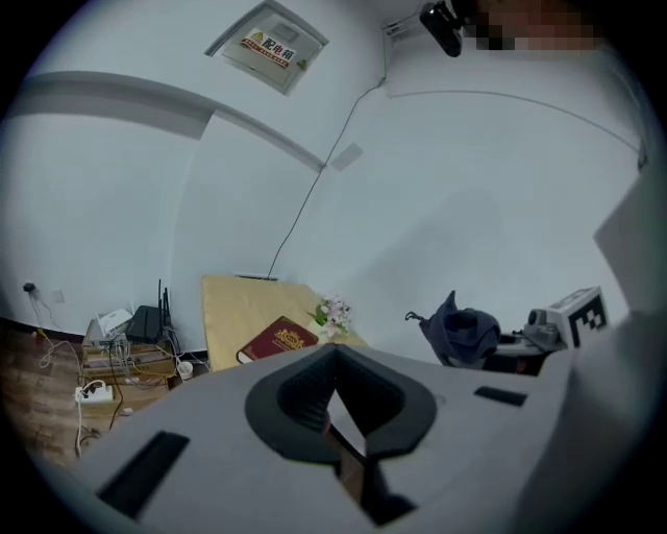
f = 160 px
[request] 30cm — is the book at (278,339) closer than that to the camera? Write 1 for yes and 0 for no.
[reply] 0
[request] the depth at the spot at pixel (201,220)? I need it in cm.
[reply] 59.8cm
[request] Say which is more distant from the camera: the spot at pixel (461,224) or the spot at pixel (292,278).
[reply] the spot at pixel (292,278)
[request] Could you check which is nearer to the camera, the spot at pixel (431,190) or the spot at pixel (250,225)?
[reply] the spot at pixel (431,190)
